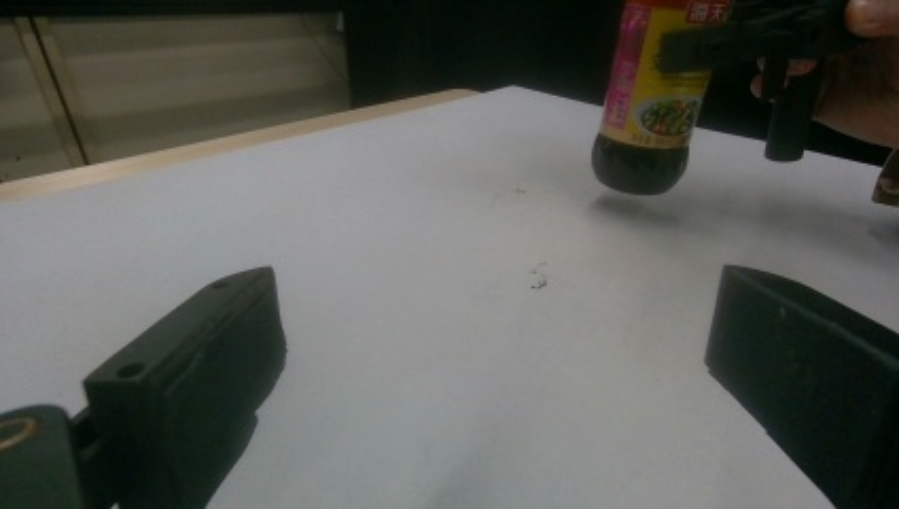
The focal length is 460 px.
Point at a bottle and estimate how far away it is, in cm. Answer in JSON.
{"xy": [654, 100], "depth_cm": 28.5}
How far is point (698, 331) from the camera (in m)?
0.239
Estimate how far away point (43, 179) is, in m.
0.381
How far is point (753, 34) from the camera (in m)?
0.252
